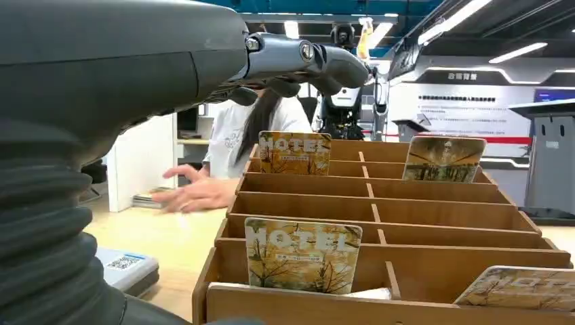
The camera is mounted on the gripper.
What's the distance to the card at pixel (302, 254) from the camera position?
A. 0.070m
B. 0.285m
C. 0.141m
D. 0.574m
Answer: C. 0.141m
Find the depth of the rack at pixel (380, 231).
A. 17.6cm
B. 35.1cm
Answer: A. 17.6cm
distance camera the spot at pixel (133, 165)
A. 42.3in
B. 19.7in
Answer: B. 19.7in
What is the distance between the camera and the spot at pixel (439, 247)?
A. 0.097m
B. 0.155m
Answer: B. 0.155m
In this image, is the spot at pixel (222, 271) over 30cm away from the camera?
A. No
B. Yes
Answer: A. No
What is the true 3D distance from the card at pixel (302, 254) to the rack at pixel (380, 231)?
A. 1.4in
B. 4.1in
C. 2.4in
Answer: C. 2.4in
